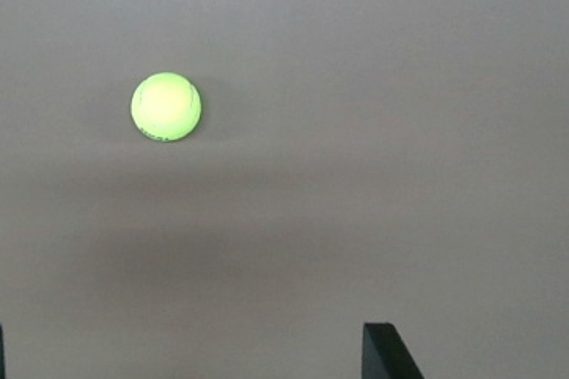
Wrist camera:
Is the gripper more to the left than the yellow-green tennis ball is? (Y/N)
N.
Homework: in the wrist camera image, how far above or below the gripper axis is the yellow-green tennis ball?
Up 2.6 cm.
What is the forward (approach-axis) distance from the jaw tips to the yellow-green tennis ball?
41.3 cm.
